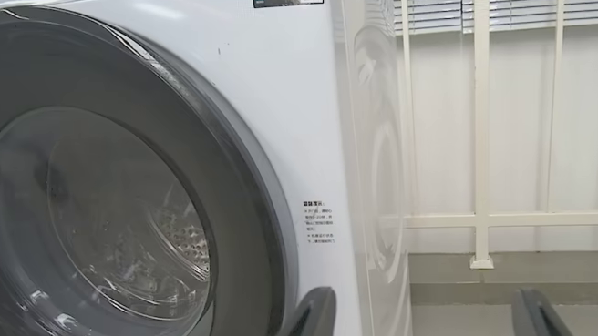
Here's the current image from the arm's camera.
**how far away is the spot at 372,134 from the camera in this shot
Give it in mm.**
604

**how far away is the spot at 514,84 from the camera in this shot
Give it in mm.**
1389

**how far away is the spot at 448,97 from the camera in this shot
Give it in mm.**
1452

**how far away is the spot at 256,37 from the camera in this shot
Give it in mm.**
491

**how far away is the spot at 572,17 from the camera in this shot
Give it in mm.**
1229

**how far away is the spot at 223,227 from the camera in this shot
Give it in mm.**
502

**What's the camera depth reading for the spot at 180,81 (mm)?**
477

